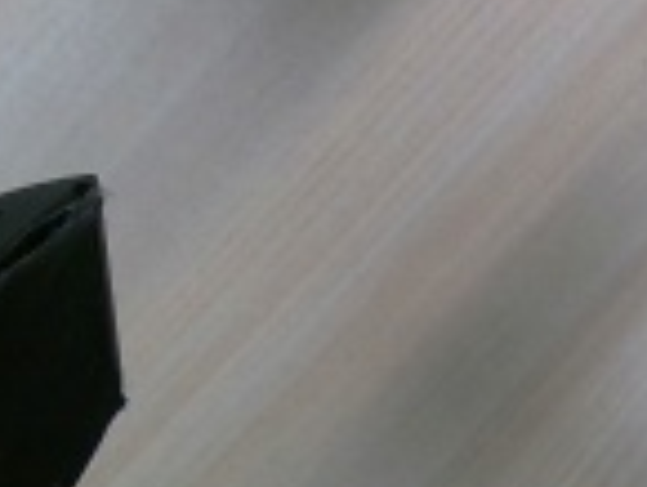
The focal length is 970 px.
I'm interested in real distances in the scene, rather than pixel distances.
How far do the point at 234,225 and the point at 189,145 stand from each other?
16 mm

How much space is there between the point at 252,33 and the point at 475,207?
50mm

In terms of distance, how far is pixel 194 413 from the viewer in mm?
179

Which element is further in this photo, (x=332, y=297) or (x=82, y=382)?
(x=332, y=297)

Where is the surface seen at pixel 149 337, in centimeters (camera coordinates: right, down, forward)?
(-2.9, 1.6, 18.0)

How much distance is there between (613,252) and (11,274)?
0.11 metres

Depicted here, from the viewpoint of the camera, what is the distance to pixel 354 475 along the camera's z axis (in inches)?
6.87

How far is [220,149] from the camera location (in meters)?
0.17

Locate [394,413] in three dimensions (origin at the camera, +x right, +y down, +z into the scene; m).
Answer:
(0.013, 0.029, 0.173)

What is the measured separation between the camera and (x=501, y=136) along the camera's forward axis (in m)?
0.17

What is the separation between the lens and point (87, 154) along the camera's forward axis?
18.0 centimetres

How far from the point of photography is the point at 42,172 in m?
0.18

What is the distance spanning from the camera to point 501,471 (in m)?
0.17

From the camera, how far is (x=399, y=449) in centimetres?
17.3

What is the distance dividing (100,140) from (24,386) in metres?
0.10

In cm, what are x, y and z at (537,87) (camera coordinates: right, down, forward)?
(3.7, -2.7, 16.4)

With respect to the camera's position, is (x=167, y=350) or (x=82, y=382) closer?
(x=82, y=382)

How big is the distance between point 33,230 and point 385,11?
0.320ft

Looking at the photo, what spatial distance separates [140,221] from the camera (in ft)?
0.59

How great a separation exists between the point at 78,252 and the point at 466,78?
0.310 feet
